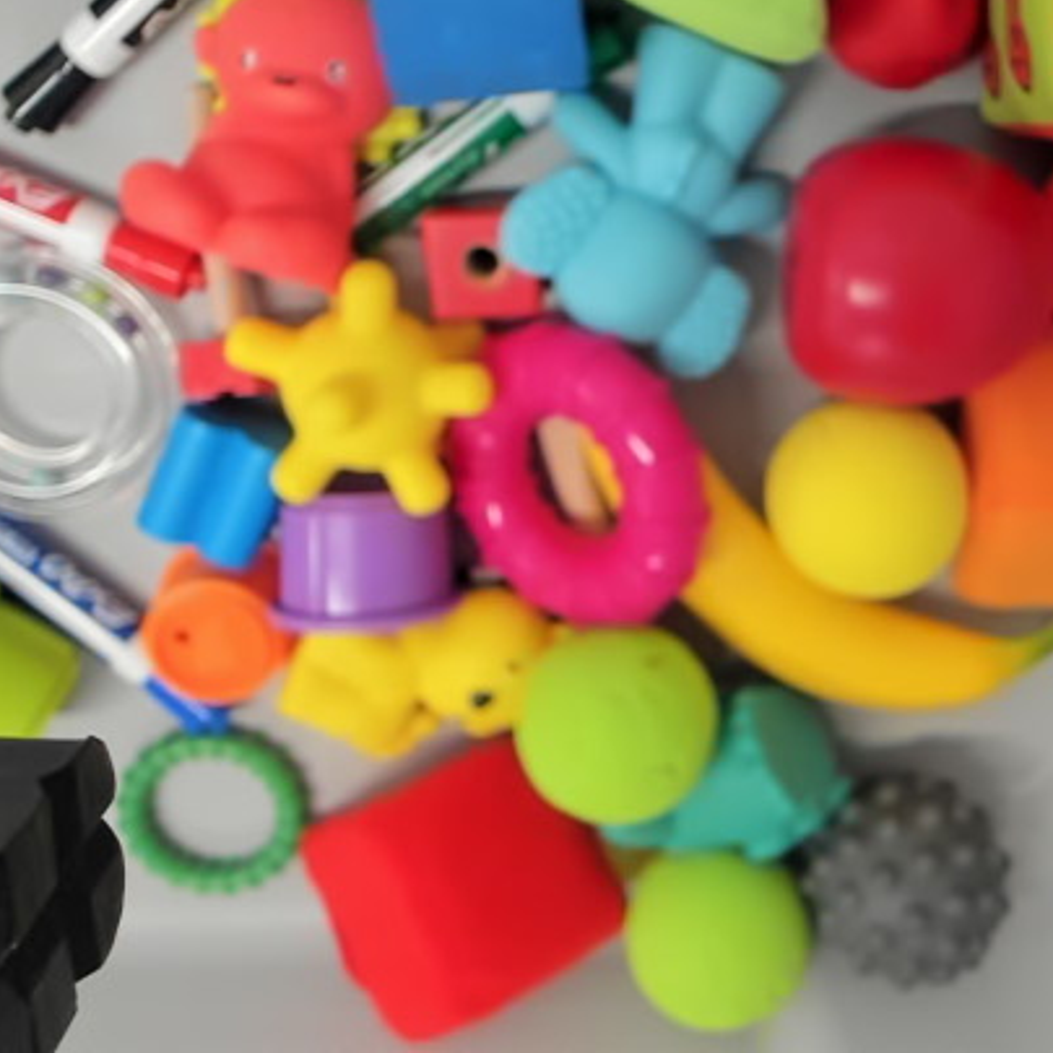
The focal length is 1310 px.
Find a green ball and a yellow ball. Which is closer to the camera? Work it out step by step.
Green ball: at (718, 937), depth ≈ 41.9 cm
Yellow ball: at (867, 500), depth ≈ 37.7 cm
Comparison: 37.7 < 41.9
Closer: yellow ball
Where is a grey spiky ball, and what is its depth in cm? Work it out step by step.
Location: (906, 880)
Edges: (843, 961), (977, 801)
Span in pixels = √((977 − 843)² + (961 − 801)²) = 209 px
Actual span ≈ 6.6 cm
Depth = focal length × actual span / span in pixels = 1310 × 6.6 / 209 = 41.4 cm
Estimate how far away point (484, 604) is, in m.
0.42
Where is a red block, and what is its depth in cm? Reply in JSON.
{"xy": [461, 890], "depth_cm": 41.1}
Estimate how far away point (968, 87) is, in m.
0.39
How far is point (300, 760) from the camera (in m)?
0.46
